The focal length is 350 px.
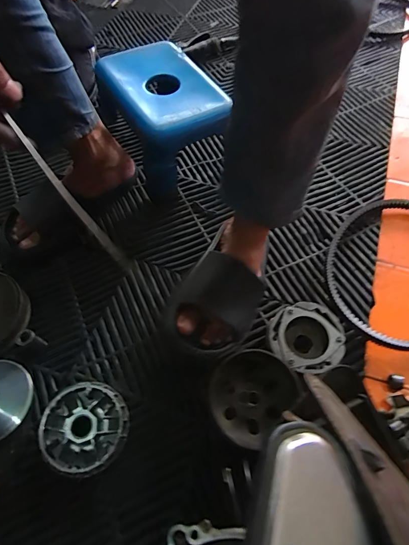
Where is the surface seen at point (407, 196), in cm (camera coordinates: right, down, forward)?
(37.3, -14.1, 63.2)

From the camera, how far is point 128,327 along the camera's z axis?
530mm

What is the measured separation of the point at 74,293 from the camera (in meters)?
0.564

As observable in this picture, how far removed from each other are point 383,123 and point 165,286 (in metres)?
0.601

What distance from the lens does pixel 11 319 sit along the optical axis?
525mm

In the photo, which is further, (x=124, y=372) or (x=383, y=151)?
(x=383, y=151)

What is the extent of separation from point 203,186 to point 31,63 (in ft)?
1.093

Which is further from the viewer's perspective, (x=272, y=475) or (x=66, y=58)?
(x=66, y=58)

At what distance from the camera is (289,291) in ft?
1.812

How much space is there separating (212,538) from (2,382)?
32.9cm

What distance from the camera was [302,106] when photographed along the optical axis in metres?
0.332

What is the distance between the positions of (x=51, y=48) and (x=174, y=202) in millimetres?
298

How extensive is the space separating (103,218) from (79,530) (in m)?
0.457

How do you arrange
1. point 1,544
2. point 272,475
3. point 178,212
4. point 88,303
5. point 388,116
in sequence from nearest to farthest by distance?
point 272,475, point 1,544, point 88,303, point 178,212, point 388,116

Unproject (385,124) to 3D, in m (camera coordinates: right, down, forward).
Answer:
(0.393, -0.322, 0.747)

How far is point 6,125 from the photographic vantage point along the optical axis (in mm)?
310

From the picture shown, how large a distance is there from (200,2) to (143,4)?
8.12 inches

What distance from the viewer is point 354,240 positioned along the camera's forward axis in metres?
0.592

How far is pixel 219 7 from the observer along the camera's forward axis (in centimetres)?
103.1

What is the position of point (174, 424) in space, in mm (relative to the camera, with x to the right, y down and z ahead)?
(-40, 202, 465)

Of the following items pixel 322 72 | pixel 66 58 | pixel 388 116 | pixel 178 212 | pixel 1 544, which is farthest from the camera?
pixel 388 116

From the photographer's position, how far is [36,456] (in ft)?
1.470

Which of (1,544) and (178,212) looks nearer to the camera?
(1,544)
